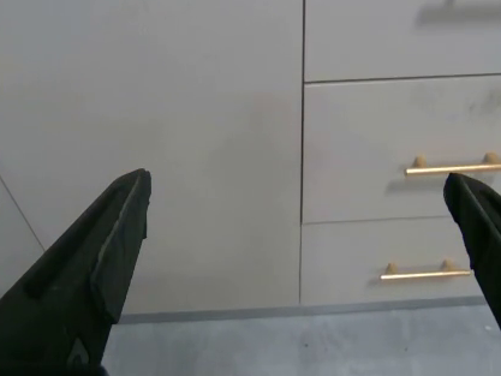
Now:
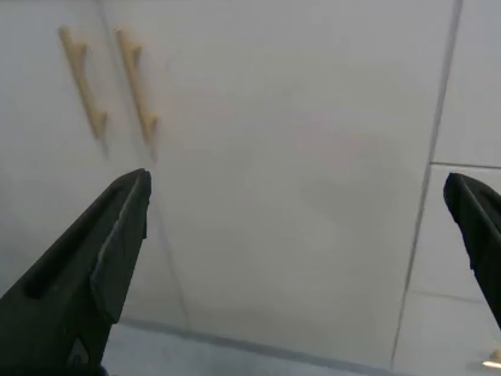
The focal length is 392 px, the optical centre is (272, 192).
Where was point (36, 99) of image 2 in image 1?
out of view
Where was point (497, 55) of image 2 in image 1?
out of view
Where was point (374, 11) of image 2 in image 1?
out of view
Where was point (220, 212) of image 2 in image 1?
[84, 173]
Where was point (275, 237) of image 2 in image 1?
[155, 192]
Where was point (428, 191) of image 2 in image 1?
[305, 114]
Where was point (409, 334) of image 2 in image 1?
[310, 267]
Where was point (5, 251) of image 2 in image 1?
out of view
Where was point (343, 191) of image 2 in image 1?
[218, 127]
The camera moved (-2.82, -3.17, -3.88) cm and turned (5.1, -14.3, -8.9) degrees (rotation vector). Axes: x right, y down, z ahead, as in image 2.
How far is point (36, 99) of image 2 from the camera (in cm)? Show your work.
In image 1: out of view, so can't triangulate
Estimated depth ≈ 52.6 cm
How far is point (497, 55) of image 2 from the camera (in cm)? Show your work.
In image 1: out of view, so can't triangulate
Estimated depth ≈ 35.7 cm
